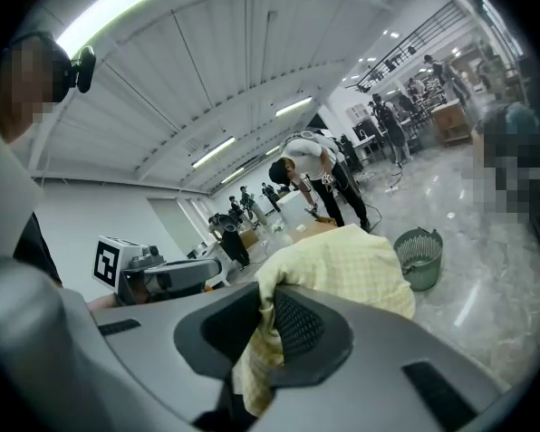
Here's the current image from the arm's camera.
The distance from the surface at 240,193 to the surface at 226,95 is three hundred thirty-eight centimetres.
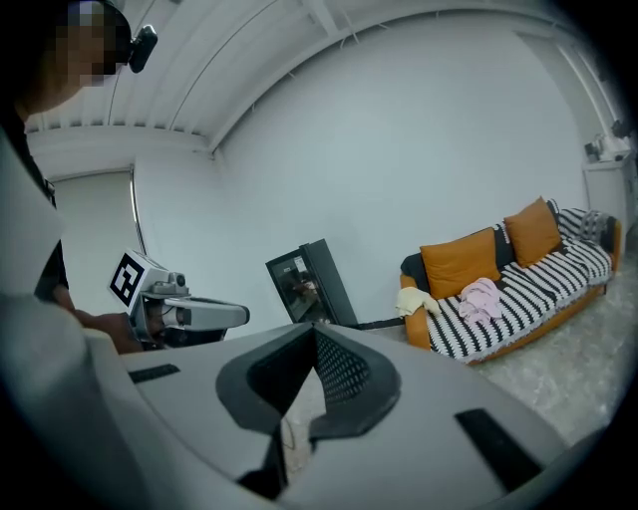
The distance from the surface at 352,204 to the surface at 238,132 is one hundred sixty-two centimetres.
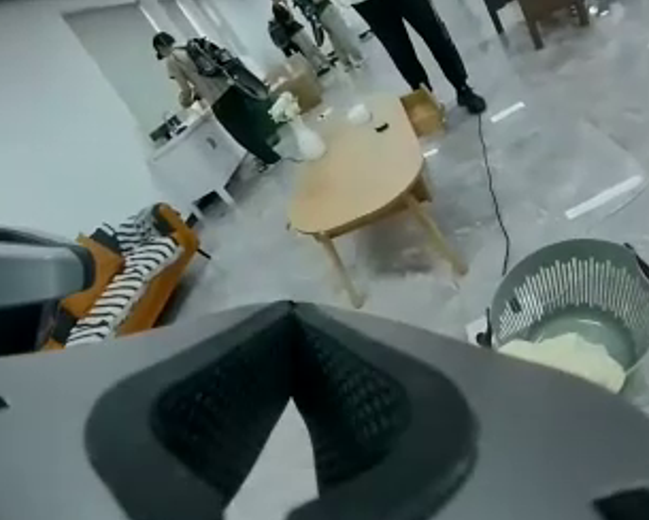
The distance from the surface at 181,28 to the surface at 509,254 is four hundred ninety-three centimetres.
